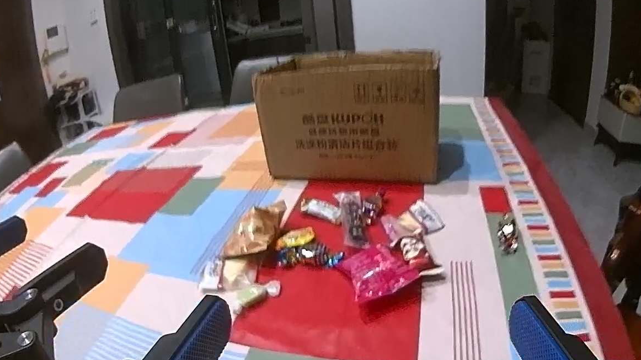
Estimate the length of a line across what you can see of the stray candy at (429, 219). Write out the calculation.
Real span: about 4.1 cm
Edges: (415, 202), (438, 230)
Span in the image = sqrt((438 - 415)^2 + (230 - 202)^2) = 36 px
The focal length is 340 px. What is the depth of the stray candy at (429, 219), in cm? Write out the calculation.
Depth = focal length * real span / span in the image = 340 * 4.1 / 36 = 38.7 cm
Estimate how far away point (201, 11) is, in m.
1.501
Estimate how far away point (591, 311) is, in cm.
23.7
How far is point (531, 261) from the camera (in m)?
0.299
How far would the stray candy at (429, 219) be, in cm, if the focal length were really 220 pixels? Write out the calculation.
Depth = focal length * real span / span in the image = 220 * 4.1 / 36 = 25.1 cm
